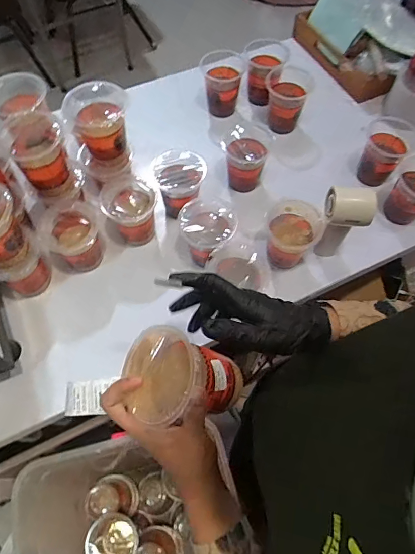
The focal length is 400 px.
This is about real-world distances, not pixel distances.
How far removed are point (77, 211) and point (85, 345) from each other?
0.21 meters

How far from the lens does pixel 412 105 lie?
798mm

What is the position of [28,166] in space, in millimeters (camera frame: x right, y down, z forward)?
(-249, -154, 551)

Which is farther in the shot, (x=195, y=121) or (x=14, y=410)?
(x=195, y=121)

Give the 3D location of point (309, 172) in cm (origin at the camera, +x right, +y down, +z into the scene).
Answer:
(19.8, -20.3, 77.1)

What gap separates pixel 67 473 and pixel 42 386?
0.24 meters

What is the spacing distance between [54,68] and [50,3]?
0.30 metres

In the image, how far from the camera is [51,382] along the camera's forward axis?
61.2 cm

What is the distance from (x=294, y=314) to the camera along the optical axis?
1.412 ft

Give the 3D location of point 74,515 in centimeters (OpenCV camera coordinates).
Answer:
(-24.2, 43.3, 72.3)

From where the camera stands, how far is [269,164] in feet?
2.46

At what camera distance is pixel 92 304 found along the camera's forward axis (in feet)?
2.15

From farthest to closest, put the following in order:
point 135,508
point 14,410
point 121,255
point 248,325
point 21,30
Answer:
point 21,30, point 135,508, point 121,255, point 14,410, point 248,325

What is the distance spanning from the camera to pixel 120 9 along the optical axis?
6.262ft

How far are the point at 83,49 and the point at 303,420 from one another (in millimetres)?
2213

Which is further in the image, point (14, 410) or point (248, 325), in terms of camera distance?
point (14, 410)

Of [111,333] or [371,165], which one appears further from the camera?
[371,165]

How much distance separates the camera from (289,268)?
671 mm

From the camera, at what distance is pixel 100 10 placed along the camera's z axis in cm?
188.8

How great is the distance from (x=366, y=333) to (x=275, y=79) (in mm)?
547

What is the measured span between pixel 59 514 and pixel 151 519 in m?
0.25

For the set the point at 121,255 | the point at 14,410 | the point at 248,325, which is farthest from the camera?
the point at 121,255

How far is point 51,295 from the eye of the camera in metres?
0.66
